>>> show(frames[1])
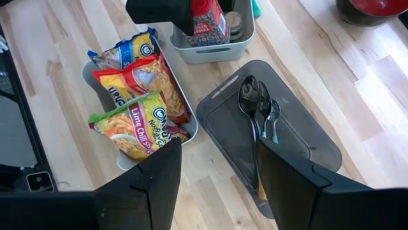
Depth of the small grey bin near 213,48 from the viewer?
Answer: About 13.2 in
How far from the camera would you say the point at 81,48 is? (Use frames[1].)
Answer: About 17.2 in
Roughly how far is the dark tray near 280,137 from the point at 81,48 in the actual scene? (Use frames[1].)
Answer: About 17.4 in
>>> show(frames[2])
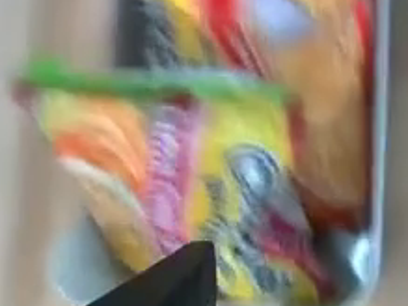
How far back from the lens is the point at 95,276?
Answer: About 11.3 in
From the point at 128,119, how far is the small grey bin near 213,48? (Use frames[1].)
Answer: About 6.8 in
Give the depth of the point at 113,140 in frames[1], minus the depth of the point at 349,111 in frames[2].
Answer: 2.7 in
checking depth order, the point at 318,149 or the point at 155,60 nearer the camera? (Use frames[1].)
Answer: The point at 155,60
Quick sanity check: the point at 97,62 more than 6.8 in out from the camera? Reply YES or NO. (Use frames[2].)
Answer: YES
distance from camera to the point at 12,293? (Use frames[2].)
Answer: About 14.5 in
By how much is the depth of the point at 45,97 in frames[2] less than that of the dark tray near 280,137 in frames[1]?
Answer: 4.9 in
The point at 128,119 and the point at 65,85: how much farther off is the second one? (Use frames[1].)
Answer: About 5.4 in
